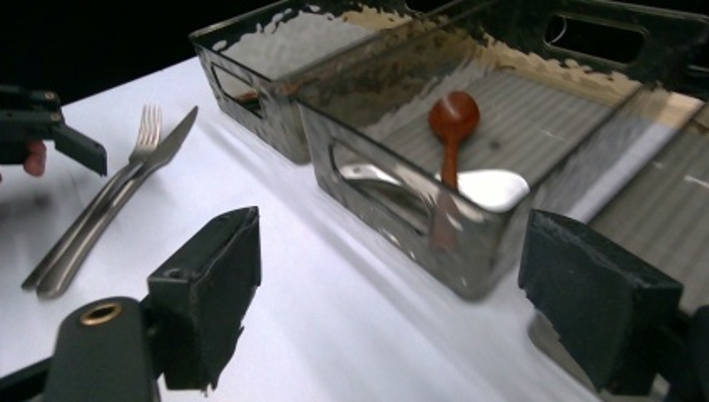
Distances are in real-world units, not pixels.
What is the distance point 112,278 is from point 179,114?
20.8cm

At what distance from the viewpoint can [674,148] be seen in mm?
268

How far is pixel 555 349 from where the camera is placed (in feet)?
0.555

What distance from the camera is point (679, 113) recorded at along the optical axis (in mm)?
287

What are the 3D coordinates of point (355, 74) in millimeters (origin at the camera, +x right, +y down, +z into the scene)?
(1, -91, 261)

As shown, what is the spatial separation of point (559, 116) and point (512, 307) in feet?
0.646

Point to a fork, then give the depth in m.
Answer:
(142, 133), 0.348 m

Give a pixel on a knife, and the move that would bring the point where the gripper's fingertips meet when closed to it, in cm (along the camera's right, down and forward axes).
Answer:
(173, 144), offset (-18.1, -6.0, 23.2)

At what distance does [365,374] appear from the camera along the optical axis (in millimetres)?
180

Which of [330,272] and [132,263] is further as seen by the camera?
[132,263]

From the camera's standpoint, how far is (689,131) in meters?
0.279

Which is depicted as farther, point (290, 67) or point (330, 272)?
point (290, 67)

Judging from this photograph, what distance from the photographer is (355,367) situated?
0.601 feet

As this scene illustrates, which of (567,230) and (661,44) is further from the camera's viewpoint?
(661,44)

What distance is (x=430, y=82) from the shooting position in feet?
1.063

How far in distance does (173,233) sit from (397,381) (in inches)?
7.44

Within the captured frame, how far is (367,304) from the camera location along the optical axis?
0.208 metres

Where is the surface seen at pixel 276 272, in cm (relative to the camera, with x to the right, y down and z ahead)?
(-4.9, 4.5, 23.1)

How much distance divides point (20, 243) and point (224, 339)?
30.6 centimetres
